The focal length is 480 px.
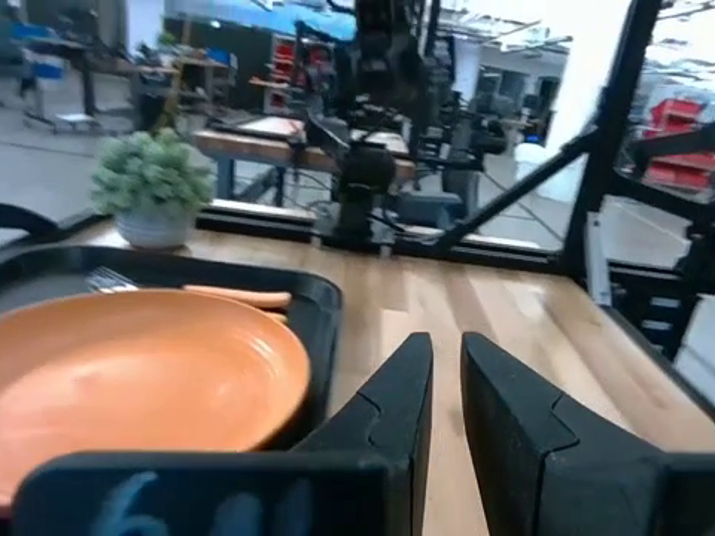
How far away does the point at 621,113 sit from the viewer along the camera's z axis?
0.663 metres

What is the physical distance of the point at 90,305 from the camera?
443 mm

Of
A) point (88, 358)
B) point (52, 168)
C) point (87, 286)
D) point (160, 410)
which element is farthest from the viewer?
point (52, 168)

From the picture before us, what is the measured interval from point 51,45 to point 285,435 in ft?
18.216

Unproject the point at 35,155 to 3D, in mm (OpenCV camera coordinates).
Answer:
(-2675, -940, 4303)

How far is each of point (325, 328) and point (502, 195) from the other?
40.3 cm

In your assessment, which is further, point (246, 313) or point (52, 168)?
point (52, 168)

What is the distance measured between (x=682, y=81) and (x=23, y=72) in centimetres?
592.8

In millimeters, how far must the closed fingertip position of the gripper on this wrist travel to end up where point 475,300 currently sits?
533

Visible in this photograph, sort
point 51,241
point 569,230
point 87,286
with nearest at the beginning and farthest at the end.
point 87,286 < point 51,241 < point 569,230

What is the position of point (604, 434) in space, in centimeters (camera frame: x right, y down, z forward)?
(3.2, 2.2, 6.0)

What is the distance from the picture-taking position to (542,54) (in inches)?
163.73

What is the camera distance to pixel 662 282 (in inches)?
29.50

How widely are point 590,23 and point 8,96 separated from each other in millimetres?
5607

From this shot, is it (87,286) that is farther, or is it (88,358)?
(87,286)

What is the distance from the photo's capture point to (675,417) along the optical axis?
417 mm

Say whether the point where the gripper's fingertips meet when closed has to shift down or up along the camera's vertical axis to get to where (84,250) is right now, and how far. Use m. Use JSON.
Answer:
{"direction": "up", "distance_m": 0.039}

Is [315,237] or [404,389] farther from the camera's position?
[315,237]

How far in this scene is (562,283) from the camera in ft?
2.366

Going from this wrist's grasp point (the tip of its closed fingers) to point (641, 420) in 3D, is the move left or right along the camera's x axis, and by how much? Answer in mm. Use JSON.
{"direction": "right", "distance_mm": 234}

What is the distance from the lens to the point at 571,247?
743 millimetres

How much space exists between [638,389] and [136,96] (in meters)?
5.116

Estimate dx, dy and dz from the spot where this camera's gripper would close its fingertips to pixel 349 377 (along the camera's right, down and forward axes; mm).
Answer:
(-28, 77, 322)

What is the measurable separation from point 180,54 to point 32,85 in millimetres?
1531

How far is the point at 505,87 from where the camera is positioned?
431.6 centimetres

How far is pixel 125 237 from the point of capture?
650 millimetres

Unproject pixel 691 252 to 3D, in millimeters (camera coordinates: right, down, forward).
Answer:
(565, -27, 756)
